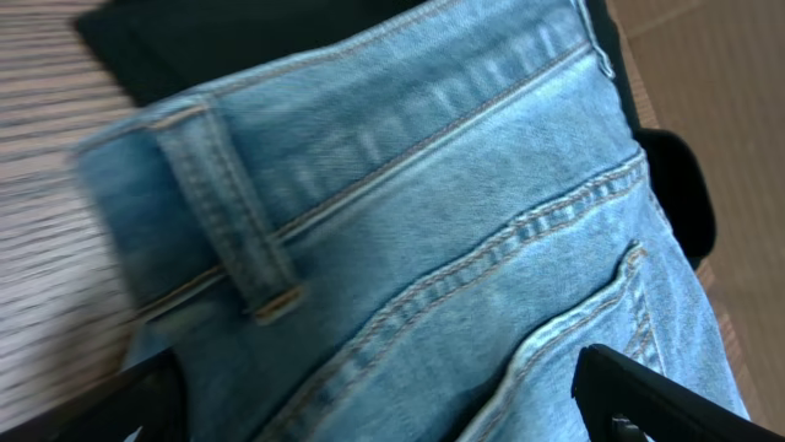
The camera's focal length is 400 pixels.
[request] is the back pocket more right than the gripper fingers
[A] No [B] Yes
[reply] B
[request] How far must the fingertips go to be at the jeans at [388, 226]?
[A] 1.5 cm [B] 2.3 cm [C] 5.4 cm [D] 3.5 cm
[reply] D
[request] distance from camera to the back pocket?
[A] 59.6 cm [B] 12.7 cm [C] 27.5 cm
[reply] B
